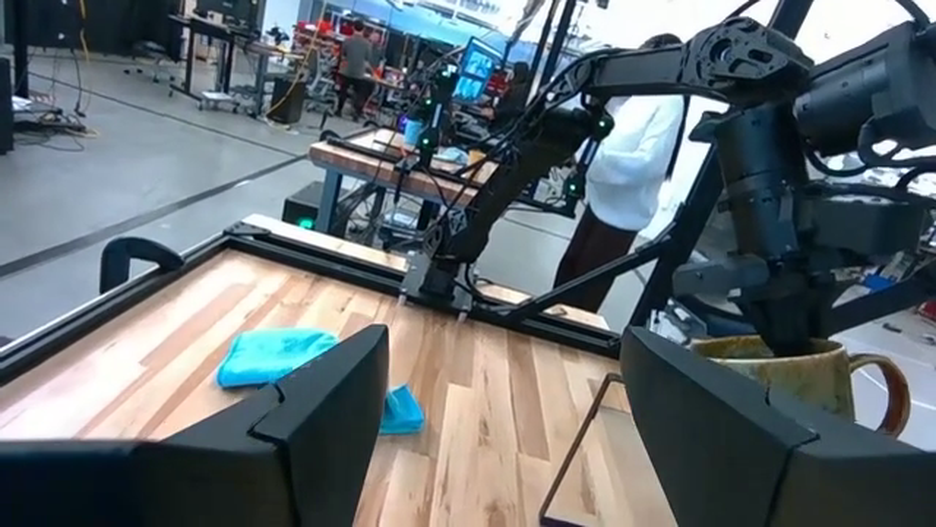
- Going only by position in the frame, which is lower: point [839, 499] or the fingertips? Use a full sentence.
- In the frame, point [839, 499] appears lower than the fingertips.
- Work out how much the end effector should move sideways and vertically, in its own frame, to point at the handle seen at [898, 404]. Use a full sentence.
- The gripper should go 29.6 centimetres to the right and 15.2 centimetres down.
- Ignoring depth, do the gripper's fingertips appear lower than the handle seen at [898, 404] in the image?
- No.
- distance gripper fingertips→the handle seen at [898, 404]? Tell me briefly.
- My estimate: 38.2 centimetres.
